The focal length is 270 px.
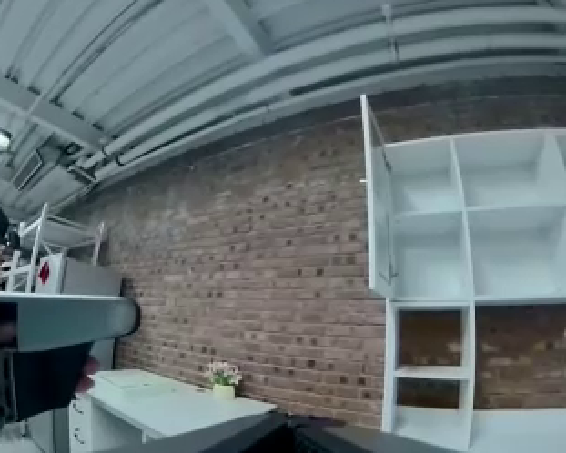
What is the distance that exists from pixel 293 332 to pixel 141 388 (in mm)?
844

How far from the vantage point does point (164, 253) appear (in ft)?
6.642

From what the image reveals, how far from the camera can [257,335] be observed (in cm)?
143.4

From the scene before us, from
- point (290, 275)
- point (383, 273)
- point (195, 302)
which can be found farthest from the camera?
point (195, 302)

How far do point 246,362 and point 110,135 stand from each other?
272.8 cm

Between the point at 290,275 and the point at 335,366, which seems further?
the point at 290,275

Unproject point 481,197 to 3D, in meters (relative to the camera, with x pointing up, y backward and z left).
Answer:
(0.162, -1.094, -0.888)

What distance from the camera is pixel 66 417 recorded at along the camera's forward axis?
1.386 metres

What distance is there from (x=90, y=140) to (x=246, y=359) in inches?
103.03

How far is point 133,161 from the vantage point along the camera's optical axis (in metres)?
2.364

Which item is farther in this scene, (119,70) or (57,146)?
(57,146)

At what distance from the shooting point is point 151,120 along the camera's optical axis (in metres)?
1.915

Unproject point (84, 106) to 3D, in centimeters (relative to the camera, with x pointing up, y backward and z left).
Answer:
(120.4, -224.9, 184.5)

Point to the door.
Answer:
(377,190)

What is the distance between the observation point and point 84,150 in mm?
2619

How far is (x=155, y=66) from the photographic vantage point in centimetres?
191.5

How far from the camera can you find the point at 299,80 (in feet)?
5.181

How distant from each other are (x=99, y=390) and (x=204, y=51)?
2240 mm
